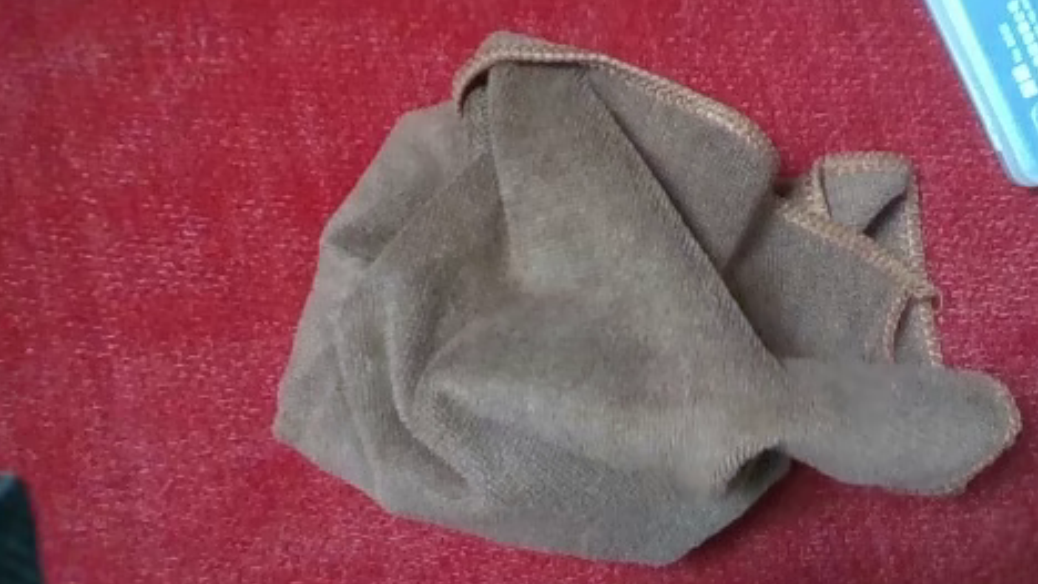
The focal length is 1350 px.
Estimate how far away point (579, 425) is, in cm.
28.4
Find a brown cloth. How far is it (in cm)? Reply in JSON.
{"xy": [599, 334], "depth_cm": 29.4}
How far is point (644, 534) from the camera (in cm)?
32.9
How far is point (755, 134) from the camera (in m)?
0.32
